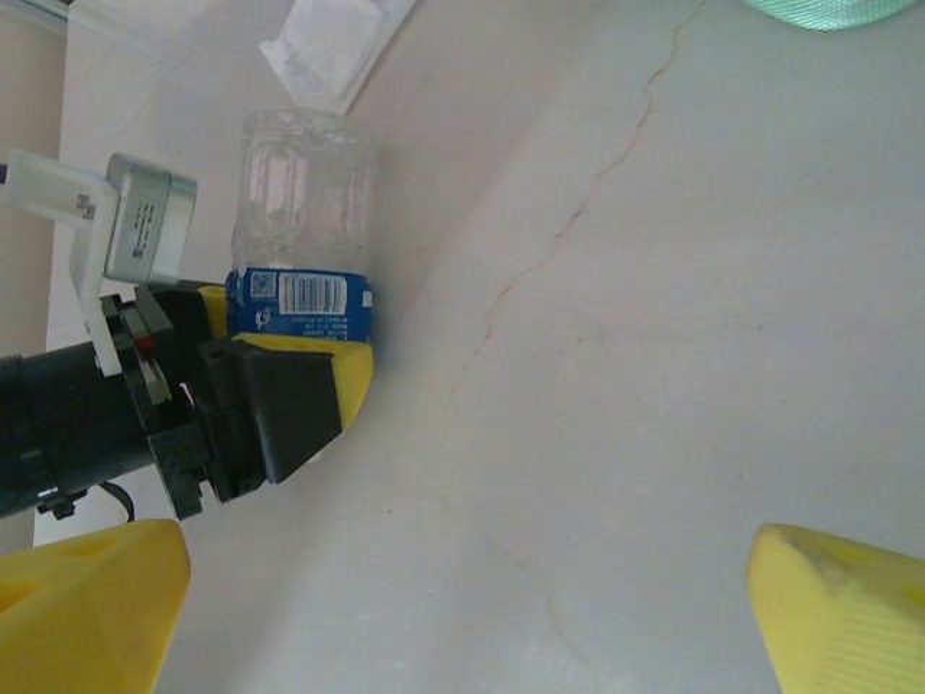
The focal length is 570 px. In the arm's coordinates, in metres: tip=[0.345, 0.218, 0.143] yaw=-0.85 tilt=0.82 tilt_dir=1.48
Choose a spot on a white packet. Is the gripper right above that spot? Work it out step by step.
White packet: pixel (333, 44)
Where the gripper would land: (685, 473)
Offset right in the image ≈ -0.181 m
Offset up in the image ≈ 0.224 m
Image right, in the arm's axes = (cos(yaw), sin(yaw)) = (cos(-0.85), sin(-0.85)) = (0.660, -0.751)
Image up, in the arm's axes = (-sin(yaw), cos(yaw)) = (0.751, 0.660)
Move = offset right × image right + offset up × image up = -0.181 × (0.660, -0.751) + 0.224 × (0.751, 0.660) = (0.049, 0.284) m
Goal = tip + move = (0.345, 0.218) + (0.049, 0.284) = (0.394, 0.502) m
Distance to move = √(0.049² + 0.284²) = 0.288 m
Lined up (within 0.02 m)? 0.288 ≥ 0.02, so no
